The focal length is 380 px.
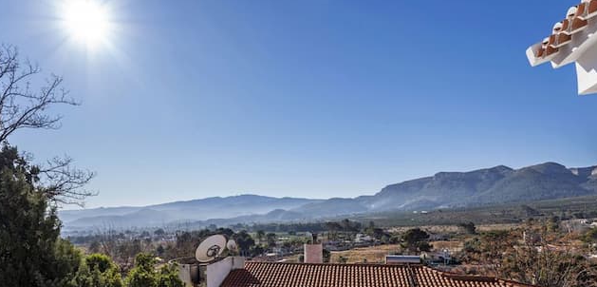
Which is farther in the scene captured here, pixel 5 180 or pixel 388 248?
pixel 388 248

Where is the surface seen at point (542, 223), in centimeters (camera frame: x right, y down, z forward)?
(1058, 347, 1637)

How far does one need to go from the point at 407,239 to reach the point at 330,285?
31.5 m

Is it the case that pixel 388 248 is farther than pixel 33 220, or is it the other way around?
pixel 388 248

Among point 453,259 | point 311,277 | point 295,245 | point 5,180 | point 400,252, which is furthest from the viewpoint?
point 295,245

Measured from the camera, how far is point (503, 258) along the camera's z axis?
56.2 feet

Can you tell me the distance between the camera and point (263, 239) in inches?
2708

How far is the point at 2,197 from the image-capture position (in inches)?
154

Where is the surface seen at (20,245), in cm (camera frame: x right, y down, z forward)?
(-276, 101, 375)

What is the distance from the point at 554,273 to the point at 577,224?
904 inches

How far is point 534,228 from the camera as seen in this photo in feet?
50.8

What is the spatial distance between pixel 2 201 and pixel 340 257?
32804 mm

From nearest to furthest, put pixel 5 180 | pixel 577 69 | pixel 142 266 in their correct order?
pixel 577 69 < pixel 5 180 < pixel 142 266

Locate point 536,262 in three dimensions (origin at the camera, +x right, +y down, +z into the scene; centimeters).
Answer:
(929, 464, 1472)

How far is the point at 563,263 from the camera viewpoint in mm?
14532

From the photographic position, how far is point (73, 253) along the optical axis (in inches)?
167

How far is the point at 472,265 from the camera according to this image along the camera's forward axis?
22.1 metres

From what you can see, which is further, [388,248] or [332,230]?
[332,230]

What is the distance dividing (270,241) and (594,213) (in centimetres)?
4732

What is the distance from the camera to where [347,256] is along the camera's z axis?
3824 cm

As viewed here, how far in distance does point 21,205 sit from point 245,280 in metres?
7.20

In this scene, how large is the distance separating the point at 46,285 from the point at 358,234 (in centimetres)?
7164

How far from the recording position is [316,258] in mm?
12559
